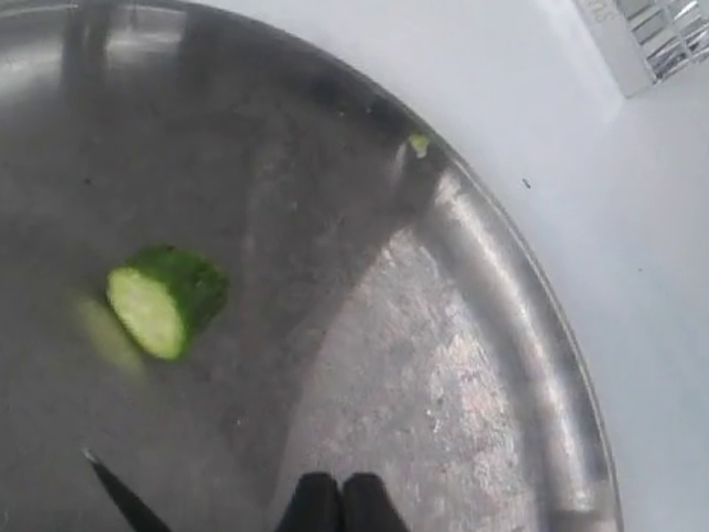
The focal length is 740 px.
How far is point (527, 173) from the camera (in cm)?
29.6
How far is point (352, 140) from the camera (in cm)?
22.9
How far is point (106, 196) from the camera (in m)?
0.18
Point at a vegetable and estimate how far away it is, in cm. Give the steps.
Location: (167, 294)
Endpoints: (129, 330), (203, 256)
Size in the image = sqrt((203 - 129)^2 + (330 - 256)^2) = 105 px
Physical size ≈ 2.4 cm
Depth = focal length * physical size / size in the image = 740 * 2.4 / 105 = 16.9 cm
